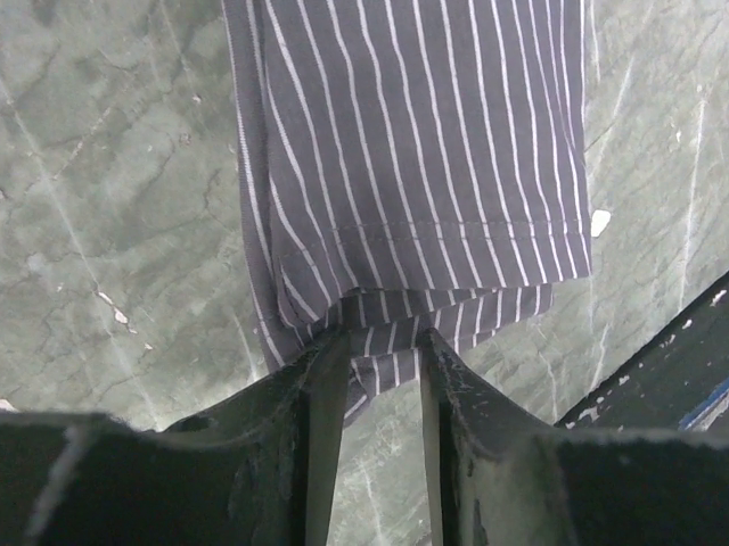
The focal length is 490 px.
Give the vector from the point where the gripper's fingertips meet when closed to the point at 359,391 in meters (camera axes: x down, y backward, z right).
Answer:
(0.019, -0.005, -0.007)

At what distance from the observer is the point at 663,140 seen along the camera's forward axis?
17.0 centimetres

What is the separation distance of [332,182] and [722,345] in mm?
220

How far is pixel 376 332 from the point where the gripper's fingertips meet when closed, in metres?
0.006

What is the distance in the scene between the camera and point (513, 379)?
0.619 feet

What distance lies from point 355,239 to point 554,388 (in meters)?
0.120

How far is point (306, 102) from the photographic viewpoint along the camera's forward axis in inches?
4.65

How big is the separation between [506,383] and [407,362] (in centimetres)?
5.7

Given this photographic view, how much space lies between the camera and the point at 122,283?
0.421 feet

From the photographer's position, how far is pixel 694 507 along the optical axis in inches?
1.14

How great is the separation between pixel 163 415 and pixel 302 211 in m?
0.074

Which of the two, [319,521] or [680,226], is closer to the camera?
[319,521]

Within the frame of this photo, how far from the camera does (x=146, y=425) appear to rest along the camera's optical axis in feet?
0.475

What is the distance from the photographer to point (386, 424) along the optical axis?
0.175 m

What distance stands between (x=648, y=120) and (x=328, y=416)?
148 mm

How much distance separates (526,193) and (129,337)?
0.115 m

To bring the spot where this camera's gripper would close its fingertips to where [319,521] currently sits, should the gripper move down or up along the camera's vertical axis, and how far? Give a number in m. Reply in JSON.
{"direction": "down", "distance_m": 0.031}

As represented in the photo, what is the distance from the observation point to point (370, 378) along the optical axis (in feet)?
0.499

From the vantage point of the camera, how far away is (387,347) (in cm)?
14.7

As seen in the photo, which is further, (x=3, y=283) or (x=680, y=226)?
(x=680, y=226)

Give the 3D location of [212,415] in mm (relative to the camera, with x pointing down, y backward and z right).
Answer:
(23, -82, -25)

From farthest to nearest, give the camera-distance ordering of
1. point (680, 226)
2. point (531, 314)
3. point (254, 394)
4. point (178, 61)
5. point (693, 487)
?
point (680, 226) > point (531, 314) > point (178, 61) > point (254, 394) > point (693, 487)

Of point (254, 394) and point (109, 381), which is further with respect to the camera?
point (109, 381)

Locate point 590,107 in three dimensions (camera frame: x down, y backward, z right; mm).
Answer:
(-54, -155, 74)

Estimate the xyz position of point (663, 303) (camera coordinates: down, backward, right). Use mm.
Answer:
(13, -203, 130)

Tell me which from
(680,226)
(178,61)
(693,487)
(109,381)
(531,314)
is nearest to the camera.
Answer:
(693,487)

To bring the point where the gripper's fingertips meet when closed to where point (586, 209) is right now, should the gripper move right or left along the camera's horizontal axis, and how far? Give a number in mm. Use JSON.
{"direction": "right", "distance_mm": 64}
